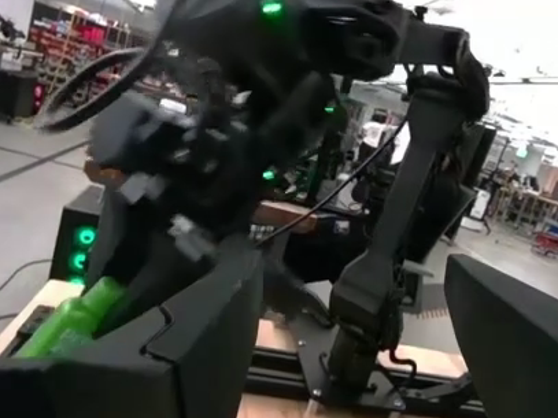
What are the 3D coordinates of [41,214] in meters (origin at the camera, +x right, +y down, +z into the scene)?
(-1.555, 0.035, 3.087)

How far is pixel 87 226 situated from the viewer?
1855mm

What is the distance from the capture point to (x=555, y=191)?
13.100ft

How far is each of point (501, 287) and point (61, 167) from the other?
4615mm

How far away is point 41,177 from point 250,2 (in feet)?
13.333

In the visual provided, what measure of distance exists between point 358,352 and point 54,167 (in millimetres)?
4213

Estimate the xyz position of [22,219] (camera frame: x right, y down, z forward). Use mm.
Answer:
(-1582, 67, 2913)

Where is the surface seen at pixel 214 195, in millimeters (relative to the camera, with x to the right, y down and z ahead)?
(-36, -8, 259)

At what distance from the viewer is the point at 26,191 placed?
3.414m

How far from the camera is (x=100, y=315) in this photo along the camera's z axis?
272mm

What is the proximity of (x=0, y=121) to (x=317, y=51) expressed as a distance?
19.057 ft

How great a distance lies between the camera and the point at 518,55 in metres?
3.917

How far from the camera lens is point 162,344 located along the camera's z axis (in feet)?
0.214

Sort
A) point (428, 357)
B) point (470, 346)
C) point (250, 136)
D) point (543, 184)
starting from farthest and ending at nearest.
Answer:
point (543, 184)
point (428, 357)
point (250, 136)
point (470, 346)

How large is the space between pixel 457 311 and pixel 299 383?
1.537ft

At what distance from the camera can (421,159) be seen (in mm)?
496

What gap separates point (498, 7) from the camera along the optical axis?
12.008 ft

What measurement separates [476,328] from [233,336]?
4.9cm

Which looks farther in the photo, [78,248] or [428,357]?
[78,248]

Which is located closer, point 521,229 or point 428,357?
point 428,357

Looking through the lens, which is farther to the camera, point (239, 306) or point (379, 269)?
point (379, 269)

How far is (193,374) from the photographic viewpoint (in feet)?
0.205

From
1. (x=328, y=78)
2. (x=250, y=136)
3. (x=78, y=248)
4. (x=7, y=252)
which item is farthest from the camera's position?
(x=7, y=252)
